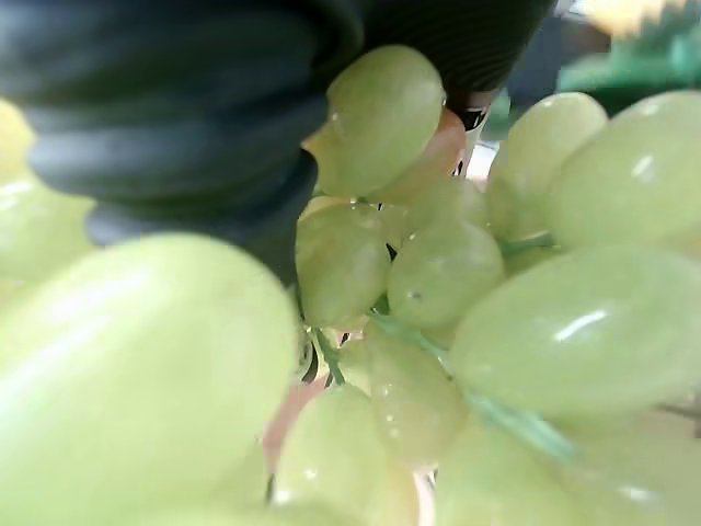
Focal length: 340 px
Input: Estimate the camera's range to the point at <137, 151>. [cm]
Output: About 4.8 cm
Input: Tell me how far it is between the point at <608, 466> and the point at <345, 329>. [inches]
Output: About 2.4 in
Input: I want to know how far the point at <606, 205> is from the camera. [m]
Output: About 0.061 m
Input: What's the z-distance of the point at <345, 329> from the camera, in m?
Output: About 0.097 m
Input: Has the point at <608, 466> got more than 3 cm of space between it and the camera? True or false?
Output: True
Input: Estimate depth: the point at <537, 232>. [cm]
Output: About 7.7 cm
